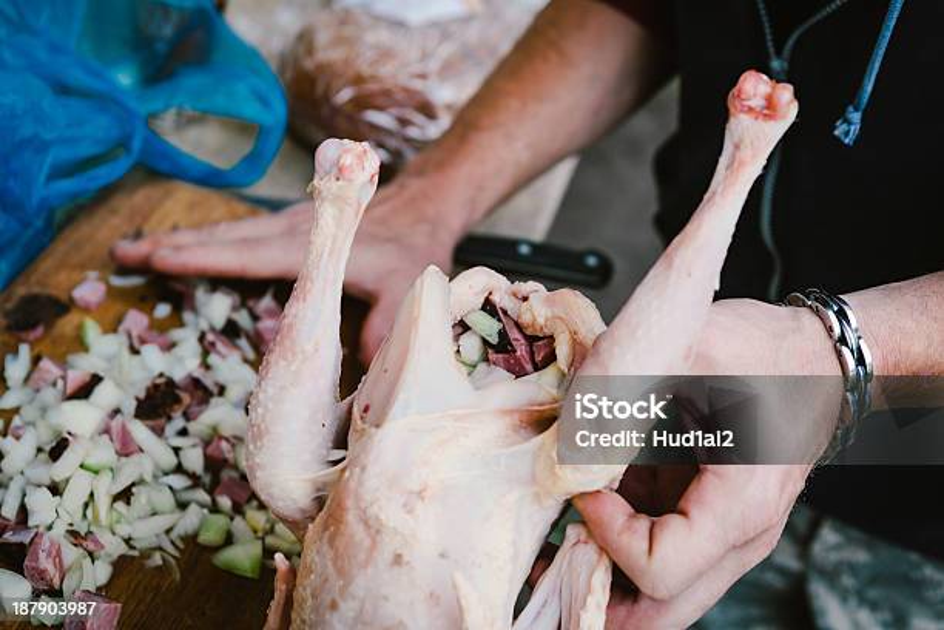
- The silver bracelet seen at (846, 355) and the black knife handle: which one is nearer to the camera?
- The silver bracelet
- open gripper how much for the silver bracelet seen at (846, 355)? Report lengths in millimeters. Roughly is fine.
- 13mm
